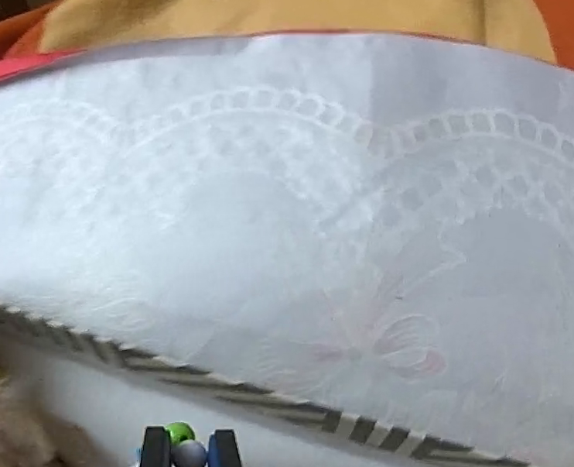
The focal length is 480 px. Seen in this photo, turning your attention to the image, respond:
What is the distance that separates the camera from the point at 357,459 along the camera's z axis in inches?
5.86

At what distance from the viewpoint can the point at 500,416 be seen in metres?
0.149

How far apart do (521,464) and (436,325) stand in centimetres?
5.7

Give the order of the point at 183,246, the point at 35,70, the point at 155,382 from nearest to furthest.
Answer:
1. the point at 155,382
2. the point at 183,246
3. the point at 35,70

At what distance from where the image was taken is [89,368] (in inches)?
6.72

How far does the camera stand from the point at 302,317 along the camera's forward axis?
0.532ft

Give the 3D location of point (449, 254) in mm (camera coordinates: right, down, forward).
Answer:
(58, 5, 163)

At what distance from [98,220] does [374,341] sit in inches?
4.73

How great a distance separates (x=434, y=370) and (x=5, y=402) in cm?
15.0

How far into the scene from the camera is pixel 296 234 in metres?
0.171

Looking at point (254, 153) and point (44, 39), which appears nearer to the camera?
point (254, 153)

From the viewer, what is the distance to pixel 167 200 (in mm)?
185

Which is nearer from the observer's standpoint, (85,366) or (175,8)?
(85,366)

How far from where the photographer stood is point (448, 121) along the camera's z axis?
0.175 m

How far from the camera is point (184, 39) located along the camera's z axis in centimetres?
21.1

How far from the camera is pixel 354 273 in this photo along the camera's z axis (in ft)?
0.539

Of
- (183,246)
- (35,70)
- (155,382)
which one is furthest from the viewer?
(35,70)

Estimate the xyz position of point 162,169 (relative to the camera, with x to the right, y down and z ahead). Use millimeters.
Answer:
(-50, -27, 190)

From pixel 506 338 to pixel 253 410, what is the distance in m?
0.094

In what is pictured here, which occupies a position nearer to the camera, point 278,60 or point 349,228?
point 349,228

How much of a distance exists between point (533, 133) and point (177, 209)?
0.147 m

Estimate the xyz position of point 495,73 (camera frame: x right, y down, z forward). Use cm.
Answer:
(8.8, -6.8, 17.6)

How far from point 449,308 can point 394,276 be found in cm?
2.3
